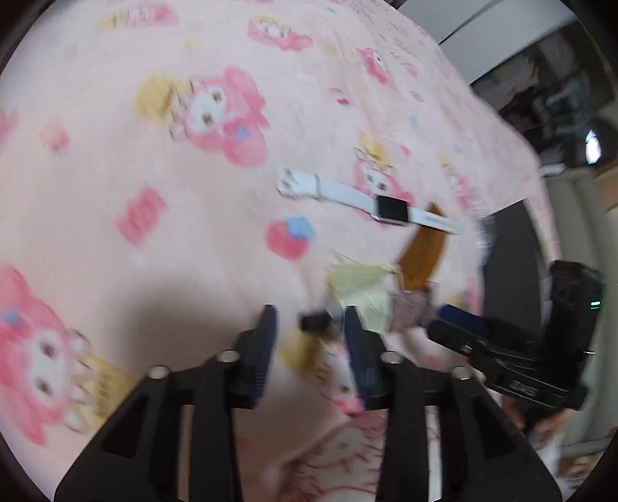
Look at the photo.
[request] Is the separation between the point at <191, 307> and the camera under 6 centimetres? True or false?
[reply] false
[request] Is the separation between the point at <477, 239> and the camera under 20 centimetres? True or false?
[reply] false
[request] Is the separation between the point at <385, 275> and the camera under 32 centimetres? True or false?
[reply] true
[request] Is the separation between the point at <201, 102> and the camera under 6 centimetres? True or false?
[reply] false
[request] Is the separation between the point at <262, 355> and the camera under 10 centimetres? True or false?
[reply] true
